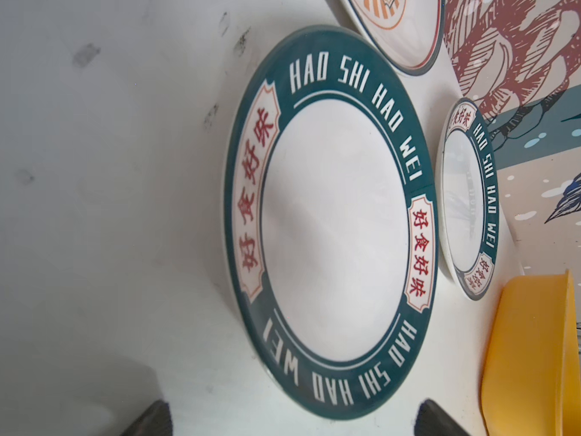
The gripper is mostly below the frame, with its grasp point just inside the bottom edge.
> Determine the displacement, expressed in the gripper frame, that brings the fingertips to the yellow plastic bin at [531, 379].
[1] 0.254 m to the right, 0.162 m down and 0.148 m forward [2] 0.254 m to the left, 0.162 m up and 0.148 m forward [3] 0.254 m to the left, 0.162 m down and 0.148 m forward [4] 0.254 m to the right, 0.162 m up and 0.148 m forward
1
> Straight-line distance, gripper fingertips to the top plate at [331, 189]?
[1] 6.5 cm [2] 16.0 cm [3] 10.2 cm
3
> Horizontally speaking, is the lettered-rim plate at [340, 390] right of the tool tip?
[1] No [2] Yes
2
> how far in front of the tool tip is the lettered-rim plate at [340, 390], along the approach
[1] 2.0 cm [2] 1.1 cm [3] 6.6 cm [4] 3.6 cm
4
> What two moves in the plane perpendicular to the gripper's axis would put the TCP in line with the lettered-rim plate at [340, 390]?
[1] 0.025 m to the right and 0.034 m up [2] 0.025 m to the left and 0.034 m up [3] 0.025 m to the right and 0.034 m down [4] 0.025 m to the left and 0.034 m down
3
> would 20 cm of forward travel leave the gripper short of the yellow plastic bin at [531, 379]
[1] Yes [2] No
2
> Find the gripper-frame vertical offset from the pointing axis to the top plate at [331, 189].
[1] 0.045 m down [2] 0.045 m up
2
